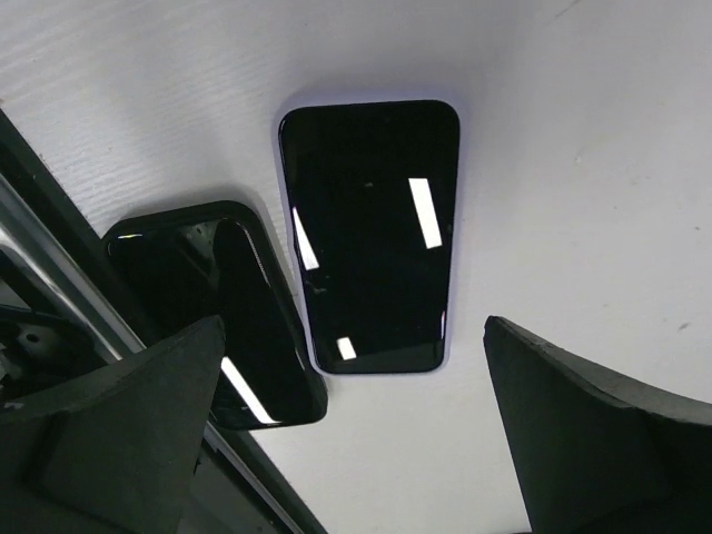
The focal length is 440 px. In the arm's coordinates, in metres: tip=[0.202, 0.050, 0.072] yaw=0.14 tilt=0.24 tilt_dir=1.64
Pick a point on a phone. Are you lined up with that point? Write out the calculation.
Phone: pixel (369, 169)
Going straight down, the gripper lands at: (352, 240)
Offset right in the image ≈ 0.008 m
Offset up in the image ≈ 0.033 m
Image right, in the arm's axes = (cos(yaw), sin(yaw)) = (cos(0.14), sin(0.14)) = (0.990, 0.140)
Image up, in the arm's axes = (-sin(yaw), cos(yaw)) = (-0.140, 0.990)
Move = offset right × image right + offset up × image up = 0.008 × (0.990, 0.140) + 0.033 × (-0.140, 0.990) = (0.003, 0.034) m
Goal = tip + move = (0.202, 0.050) + (0.003, 0.034) = (0.205, 0.084) m
Distance to move = √(0.003² + 0.034²) = 0.034 m
Lined up (within 0.02 m)? 0.034 ≥ 0.02, so no
